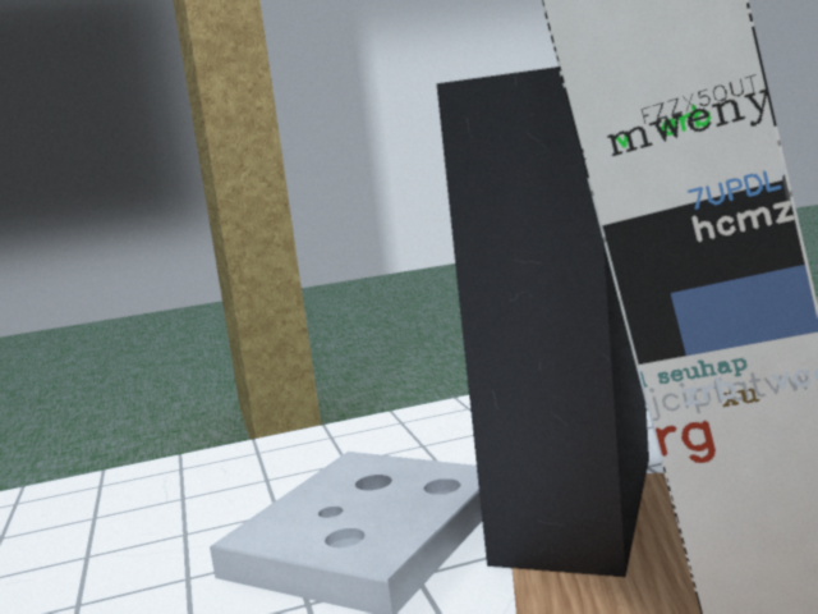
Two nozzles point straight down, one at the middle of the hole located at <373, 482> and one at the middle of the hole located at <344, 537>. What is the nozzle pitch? 0.038 meters.
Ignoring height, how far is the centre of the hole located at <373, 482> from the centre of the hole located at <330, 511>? 0.023 meters.
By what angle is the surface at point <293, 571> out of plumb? 1 deg.
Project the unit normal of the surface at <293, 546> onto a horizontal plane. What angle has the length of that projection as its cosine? 90 deg.
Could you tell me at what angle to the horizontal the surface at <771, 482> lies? 90 deg.
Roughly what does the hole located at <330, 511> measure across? 0.008 meters.
